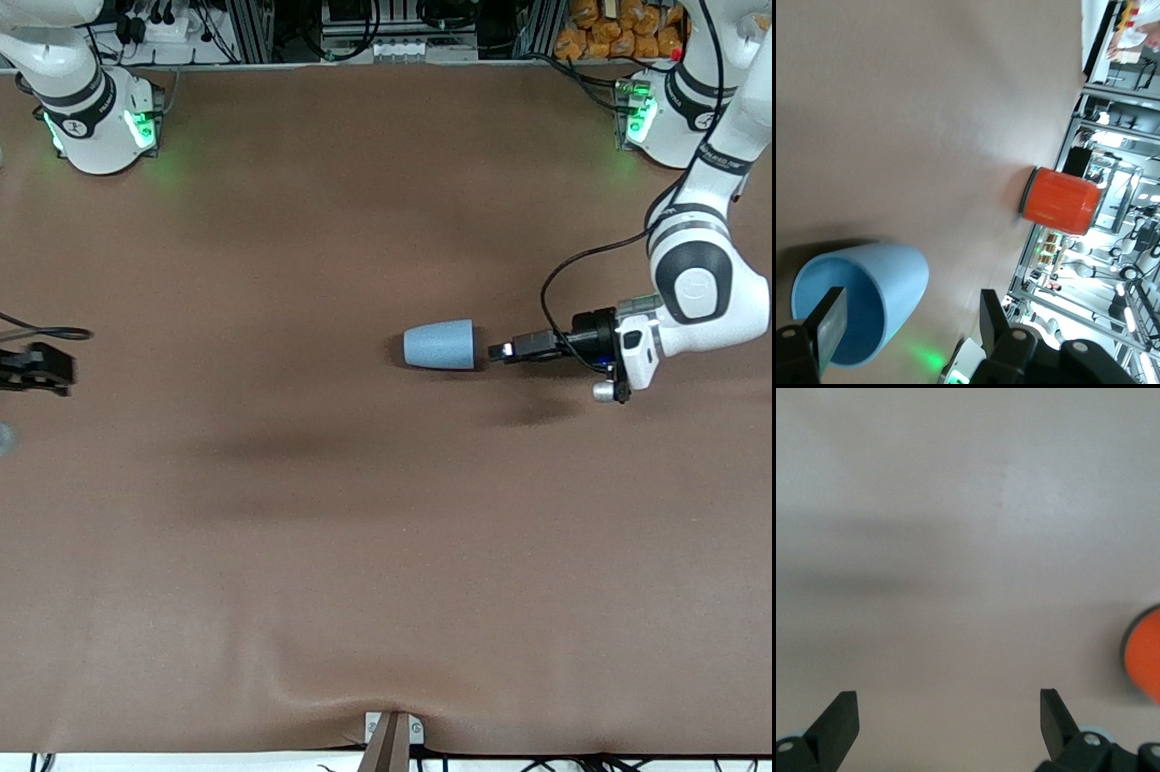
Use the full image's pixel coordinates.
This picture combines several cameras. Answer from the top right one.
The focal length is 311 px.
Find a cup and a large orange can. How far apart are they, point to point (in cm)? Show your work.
Cup: at (884, 280), depth ≈ 21.3 cm
Large orange can: at (1061, 200), depth ≈ 91.5 cm
Difference in the image plane ≈ 41.5 cm
Depth difference = 91.5 - 21.3 = 70.2 cm
Distance = sqrt(difference in the image plane^2 + depth difference^2) = sqrt(41.5^2 + 70.2^2) = 81.5 cm
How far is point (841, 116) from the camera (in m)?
0.207
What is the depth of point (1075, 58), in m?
1.001
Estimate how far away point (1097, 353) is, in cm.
10.0
